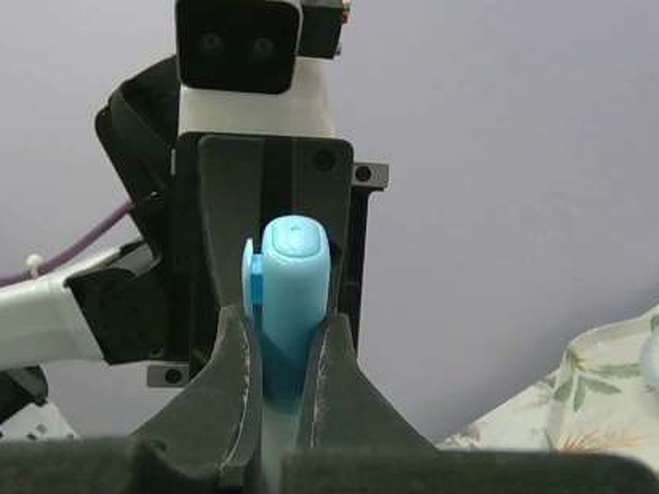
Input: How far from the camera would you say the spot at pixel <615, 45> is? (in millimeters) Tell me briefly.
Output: Around 820 millimeters.
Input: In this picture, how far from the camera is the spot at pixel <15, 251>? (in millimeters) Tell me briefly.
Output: Looks like 674 millimeters.
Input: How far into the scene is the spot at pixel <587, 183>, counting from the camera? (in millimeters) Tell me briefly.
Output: The spot at pixel <587, 183> sits about 829 millimeters away.
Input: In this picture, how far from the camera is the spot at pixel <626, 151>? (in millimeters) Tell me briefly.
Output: Roughly 838 millimeters.
